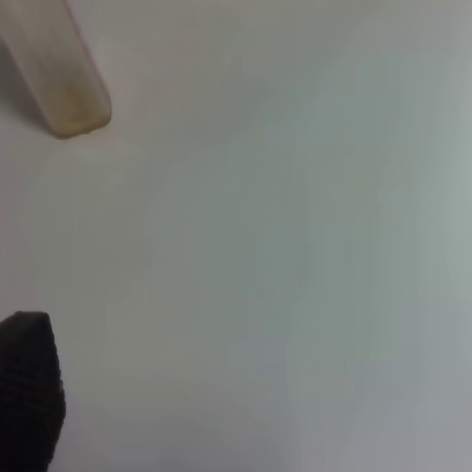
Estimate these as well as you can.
1. Find the gripper displacement, left-right and up-down in the camera view, that aligns it with the bottle seen at <42, 27>. In centimeters, please.
15.7 to the left; 0.8 up
2. how far ahead along the gripper direction is the bottle seen at <42, 27>
In centimeters, please.
30.3
